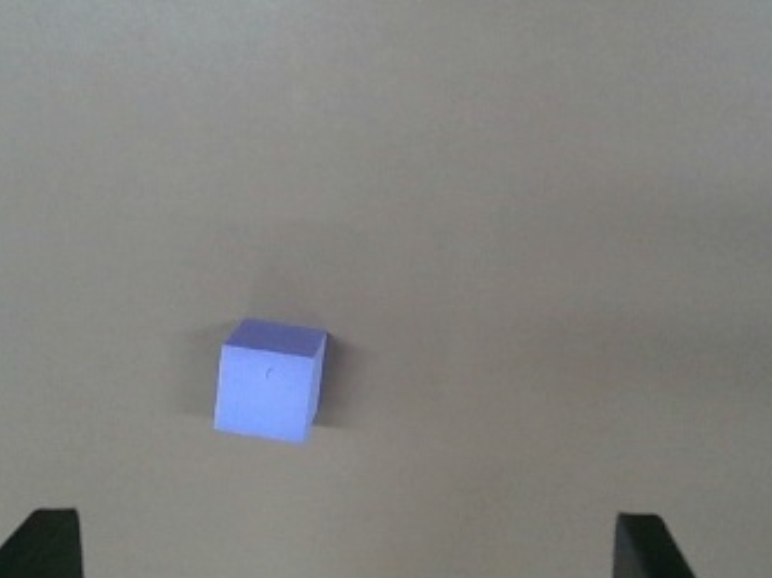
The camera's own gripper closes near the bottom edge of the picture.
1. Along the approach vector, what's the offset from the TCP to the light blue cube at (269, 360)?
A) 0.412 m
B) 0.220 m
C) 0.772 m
A) 0.412 m
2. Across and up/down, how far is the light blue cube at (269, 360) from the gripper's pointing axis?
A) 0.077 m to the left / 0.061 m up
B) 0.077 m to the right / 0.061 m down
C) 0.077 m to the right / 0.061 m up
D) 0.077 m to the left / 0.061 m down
D) 0.077 m to the left / 0.061 m down
